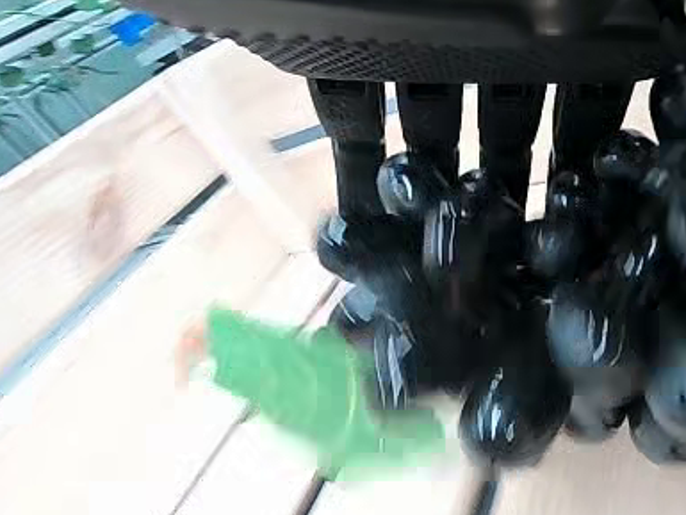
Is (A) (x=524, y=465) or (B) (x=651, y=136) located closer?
(A) (x=524, y=465)

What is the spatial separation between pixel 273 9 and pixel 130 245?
26.4 centimetres

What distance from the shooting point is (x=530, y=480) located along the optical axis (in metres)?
0.161

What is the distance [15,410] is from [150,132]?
0.150 metres

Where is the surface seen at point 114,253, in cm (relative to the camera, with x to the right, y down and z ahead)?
(-11.1, -0.2, 30.2)

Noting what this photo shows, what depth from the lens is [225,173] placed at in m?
0.344

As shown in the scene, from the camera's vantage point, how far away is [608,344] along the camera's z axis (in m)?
0.085

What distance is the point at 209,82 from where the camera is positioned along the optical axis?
12.92 inches

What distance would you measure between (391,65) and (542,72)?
20 millimetres

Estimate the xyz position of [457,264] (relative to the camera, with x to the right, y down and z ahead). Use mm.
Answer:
(21, 1, 99)

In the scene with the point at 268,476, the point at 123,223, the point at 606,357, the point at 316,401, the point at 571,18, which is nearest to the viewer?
the point at 571,18

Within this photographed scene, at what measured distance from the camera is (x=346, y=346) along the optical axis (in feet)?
0.420

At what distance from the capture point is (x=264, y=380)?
155mm

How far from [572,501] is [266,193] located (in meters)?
0.253

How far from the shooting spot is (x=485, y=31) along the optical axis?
0.190ft

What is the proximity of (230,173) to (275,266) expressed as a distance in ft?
0.202

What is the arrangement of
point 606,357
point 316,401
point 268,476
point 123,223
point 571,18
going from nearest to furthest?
point 571,18 < point 606,357 < point 316,401 < point 268,476 < point 123,223

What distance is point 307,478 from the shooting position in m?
0.212

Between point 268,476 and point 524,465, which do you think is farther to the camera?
point 268,476

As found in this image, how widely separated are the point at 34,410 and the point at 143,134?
0.478 feet

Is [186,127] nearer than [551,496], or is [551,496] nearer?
[551,496]

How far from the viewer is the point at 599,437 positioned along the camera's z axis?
0.336 feet

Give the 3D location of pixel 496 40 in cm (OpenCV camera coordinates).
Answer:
(1.7, -2.5, 5.9)
